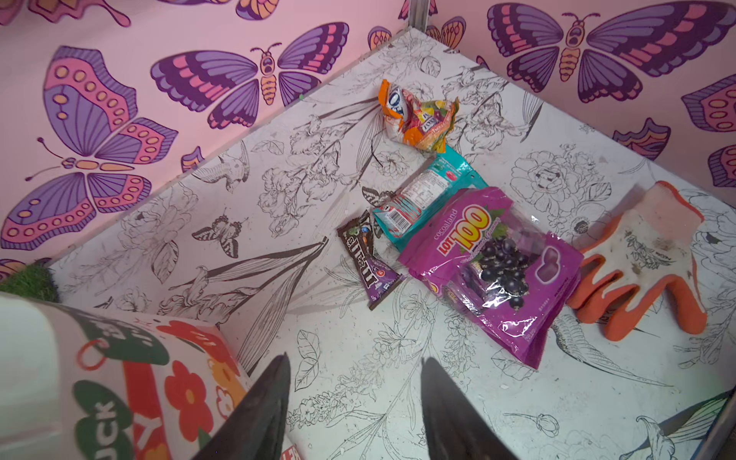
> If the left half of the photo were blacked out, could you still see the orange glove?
Yes
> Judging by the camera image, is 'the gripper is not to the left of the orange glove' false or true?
False
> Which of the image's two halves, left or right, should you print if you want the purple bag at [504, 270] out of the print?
Left
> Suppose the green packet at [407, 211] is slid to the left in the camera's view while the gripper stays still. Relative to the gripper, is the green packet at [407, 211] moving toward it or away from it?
Toward it
